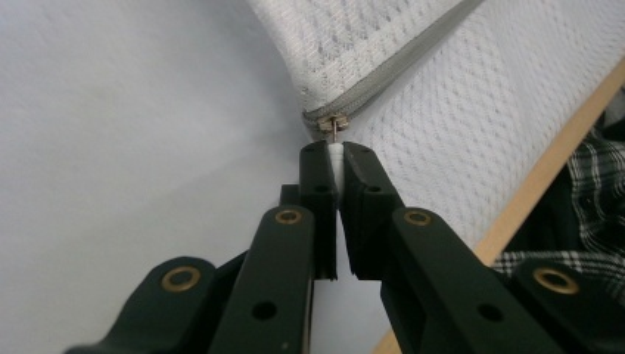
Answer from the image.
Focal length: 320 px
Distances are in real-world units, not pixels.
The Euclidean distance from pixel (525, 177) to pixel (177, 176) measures 17 cm.
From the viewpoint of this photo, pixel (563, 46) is 20 cm away.
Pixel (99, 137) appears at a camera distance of 10 cm.
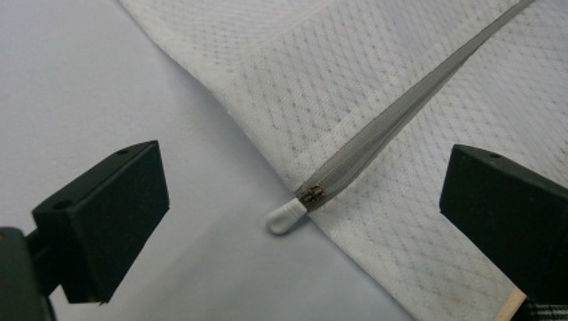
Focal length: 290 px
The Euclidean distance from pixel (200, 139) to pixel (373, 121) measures 9 cm.
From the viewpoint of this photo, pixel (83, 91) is 16 cm away.
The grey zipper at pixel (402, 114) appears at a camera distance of 16 cm.
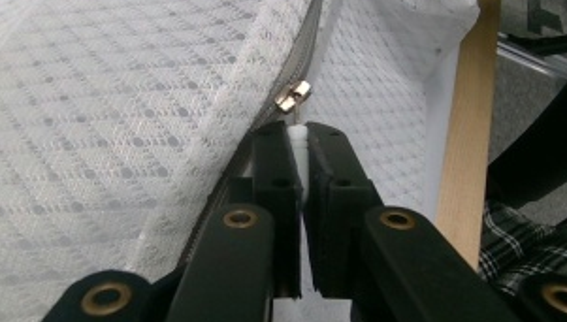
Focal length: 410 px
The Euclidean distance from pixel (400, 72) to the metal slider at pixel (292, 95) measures 8 cm.
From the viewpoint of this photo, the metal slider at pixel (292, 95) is 14 cm away.
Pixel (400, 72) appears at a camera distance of 20 cm.
